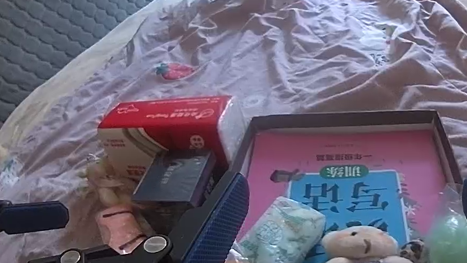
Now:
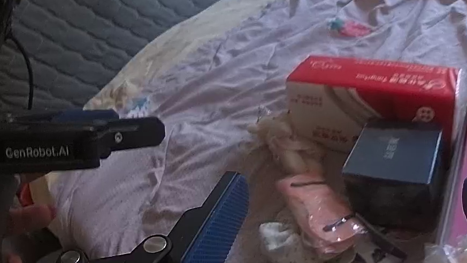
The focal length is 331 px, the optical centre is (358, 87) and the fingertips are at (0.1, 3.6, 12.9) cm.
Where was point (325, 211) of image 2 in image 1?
[123, 234]
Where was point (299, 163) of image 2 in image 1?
[112, 198]
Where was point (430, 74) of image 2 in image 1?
[204, 105]
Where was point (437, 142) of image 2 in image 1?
[203, 165]
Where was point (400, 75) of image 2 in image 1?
[179, 109]
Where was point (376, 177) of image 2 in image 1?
[153, 200]
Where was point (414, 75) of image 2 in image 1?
[190, 108]
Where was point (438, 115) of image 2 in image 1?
[207, 141]
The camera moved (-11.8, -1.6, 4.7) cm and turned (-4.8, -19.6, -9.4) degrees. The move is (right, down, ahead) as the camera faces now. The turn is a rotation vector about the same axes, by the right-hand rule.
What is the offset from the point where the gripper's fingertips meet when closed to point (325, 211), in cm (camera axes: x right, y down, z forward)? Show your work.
Same point in image 1: (123, 234)
Lens distortion: too large to triangulate
Depth ~ 24.8 cm
Right of the camera ~ -2.6 cm
Down from the camera ~ 9.8 cm
From the fingertips = (right, down, depth) - fingertips = (-2.6, 9.8, 24.8) - (0.1, 3.6, 12.9) = (-2.7, 6.2, 11.9) cm
Between the fingers? no
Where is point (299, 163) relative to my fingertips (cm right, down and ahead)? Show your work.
Same point in image 1: (112, 198)
Lens distortion: too large to triangulate
Depth ~ 30.5 cm
Right of the camera ~ -5.6 cm
Down from the camera ~ 7.3 cm
From the fingertips = (right, down, depth) - fingertips = (-5.6, 7.3, 30.5) - (0.1, 3.6, 12.9) = (-5.7, 3.7, 17.6) cm
Between the fingers? no
